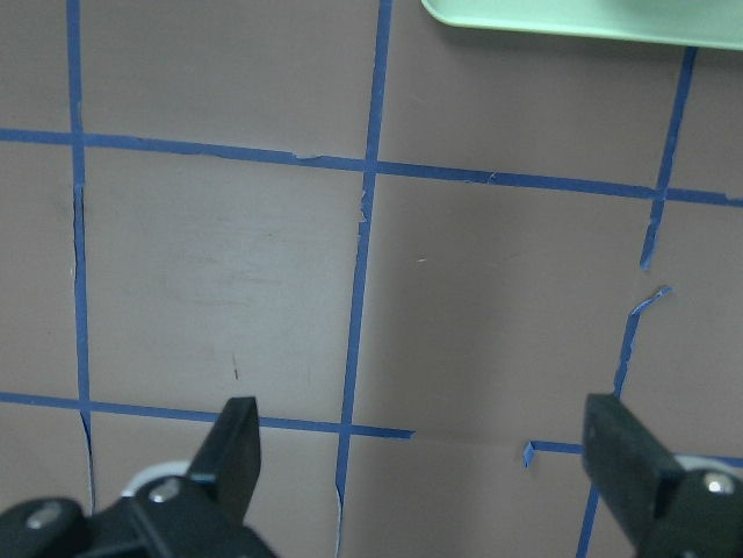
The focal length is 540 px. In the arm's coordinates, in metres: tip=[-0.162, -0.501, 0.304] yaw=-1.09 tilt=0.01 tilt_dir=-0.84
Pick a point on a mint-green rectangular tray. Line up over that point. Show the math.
Mint-green rectangular tray: pixel (671, 22)
Spot straight below the gripper: (398, 249)
Gap right in the picture ≈ 0.211 m
Gap up in the picture ≈ 0.173 m
Picture right, in the arm's axes = (cos(yaw), sin(yaw)) = (cos(-1.09), sin(-1.09)) = (0.462, -0.887)
Picture up, in the arm's axes = (-sin(yaw), cos(yaw)) = (0.887, 0.462)
Move = gap right × picture right + gap up × picture up = 0.211 × (0.462, -0.887) + 0.173 × (0.887, 0.462) = (0.251, -0.107) m
New position = tip + move = (-0.162, -0.501) + (0.251, -0.107) = (0.089, -0.608) m
Length of the move = √(0.251² + (-0.107)²) = 0.273 m
Lined up to begin with (within 0.02 m)? 0.273 ≥ 0.02, so no
